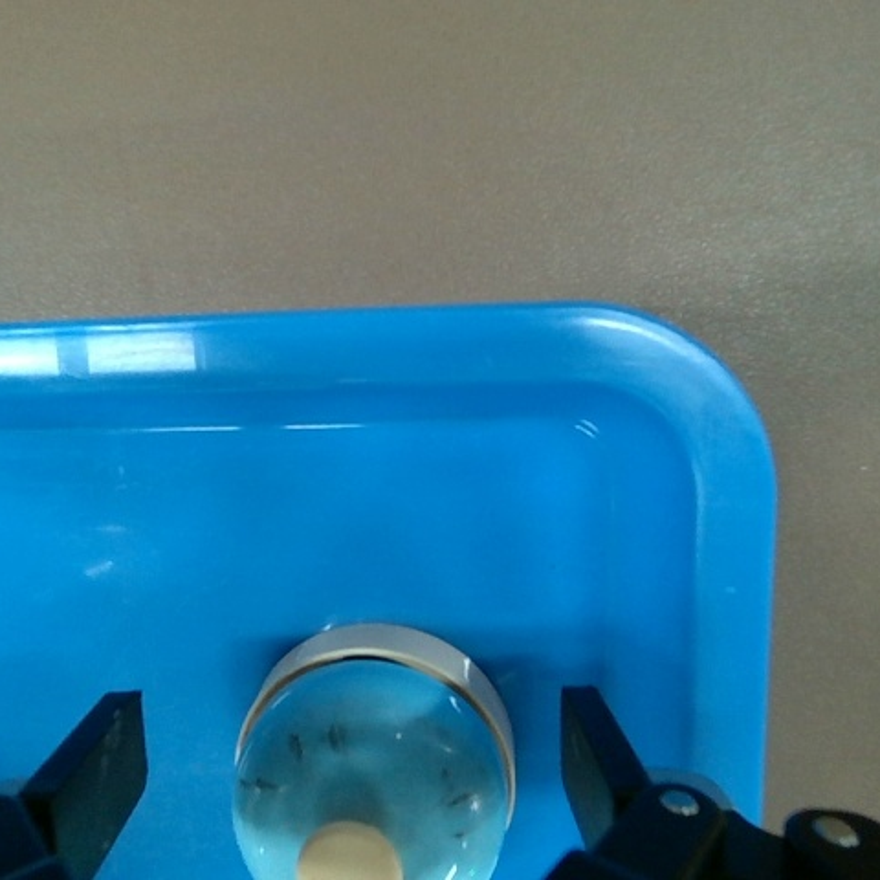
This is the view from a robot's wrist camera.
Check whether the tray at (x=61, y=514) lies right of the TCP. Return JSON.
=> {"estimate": false}
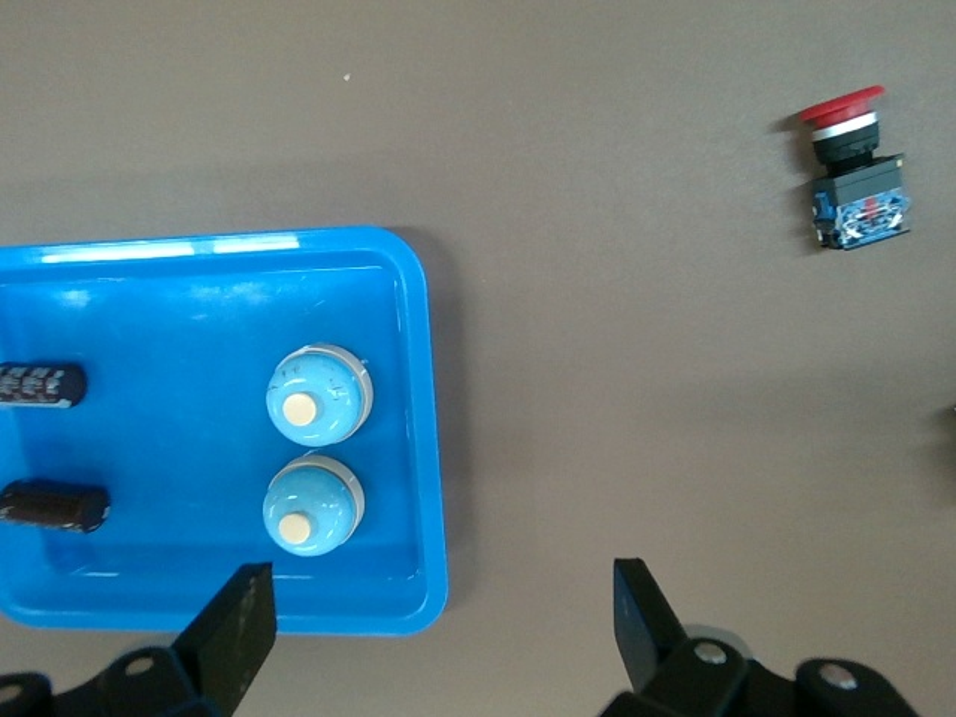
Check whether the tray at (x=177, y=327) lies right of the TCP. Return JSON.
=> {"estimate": false}
